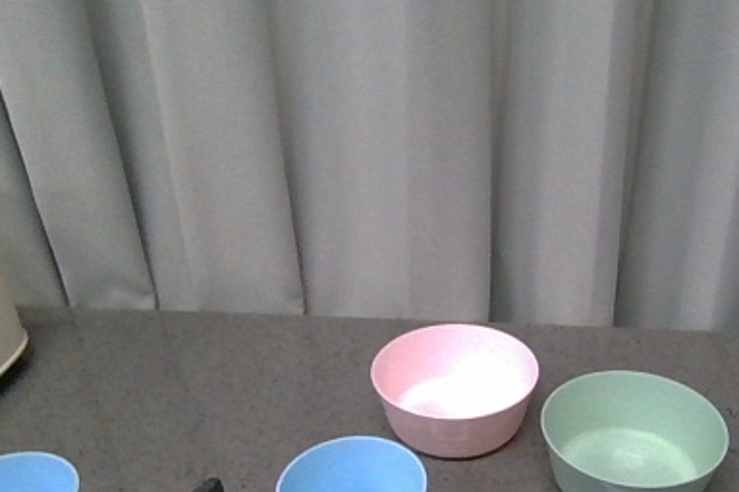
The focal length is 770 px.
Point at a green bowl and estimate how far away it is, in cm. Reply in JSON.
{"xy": [639, 442], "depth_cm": 54.6}
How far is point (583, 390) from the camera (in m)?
0.542
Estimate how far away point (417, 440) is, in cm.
53.1
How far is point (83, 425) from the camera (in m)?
0.577
